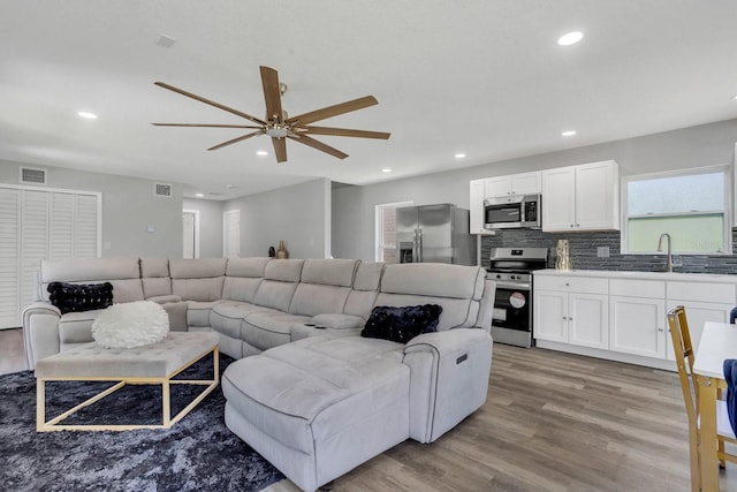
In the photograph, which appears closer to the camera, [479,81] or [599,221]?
[479,81]

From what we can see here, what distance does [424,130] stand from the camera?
3.80 metres

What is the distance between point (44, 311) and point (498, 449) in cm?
393

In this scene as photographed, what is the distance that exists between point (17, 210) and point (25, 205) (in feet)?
0.37

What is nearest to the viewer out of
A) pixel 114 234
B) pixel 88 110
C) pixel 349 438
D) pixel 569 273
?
pixel 349 438

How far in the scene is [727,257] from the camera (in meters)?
3.45

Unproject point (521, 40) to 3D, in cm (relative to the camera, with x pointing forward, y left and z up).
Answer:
(216, -92, 124)

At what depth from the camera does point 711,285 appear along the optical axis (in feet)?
10.1

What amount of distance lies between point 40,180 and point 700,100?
8127 mm

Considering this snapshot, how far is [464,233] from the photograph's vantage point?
5.11m

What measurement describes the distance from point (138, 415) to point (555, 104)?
3.98 m

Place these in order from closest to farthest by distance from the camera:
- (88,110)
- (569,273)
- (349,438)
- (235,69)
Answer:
(349,438) → (235,69) → (88,110) → (569,273)

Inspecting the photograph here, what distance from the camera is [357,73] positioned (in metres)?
2.57

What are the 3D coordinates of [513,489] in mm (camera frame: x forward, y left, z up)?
(1653, -669, -1125)

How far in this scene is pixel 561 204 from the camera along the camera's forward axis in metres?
4.19

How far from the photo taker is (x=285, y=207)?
284 inches

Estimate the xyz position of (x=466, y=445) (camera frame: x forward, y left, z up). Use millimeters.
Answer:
(2021, -558, -1128)

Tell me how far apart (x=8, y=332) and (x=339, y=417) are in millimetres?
6003

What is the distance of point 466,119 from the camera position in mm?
3455

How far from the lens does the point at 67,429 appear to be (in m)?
2.17

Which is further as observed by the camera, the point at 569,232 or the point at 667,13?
the point at 569,232

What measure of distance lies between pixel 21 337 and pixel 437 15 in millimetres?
6163

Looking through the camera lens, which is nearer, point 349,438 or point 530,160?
point 349,438
